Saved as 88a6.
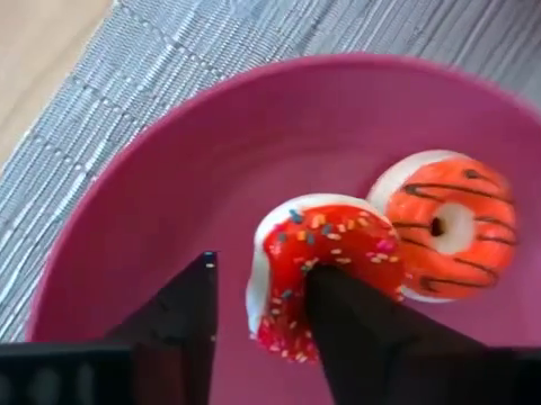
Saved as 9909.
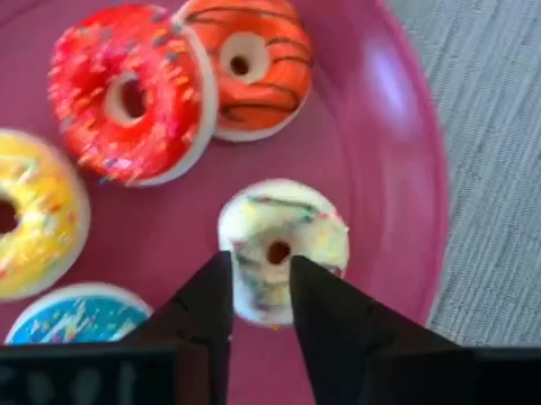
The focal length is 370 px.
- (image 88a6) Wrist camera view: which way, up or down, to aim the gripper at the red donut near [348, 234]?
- up
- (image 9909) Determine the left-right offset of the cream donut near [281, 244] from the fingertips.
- 0.6 cm right
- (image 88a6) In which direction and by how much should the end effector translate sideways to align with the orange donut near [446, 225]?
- 5.7 cm right
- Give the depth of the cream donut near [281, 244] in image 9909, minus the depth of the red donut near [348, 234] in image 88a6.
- 2.9 cm
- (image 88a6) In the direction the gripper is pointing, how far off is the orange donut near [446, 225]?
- approximately 0.9 cm
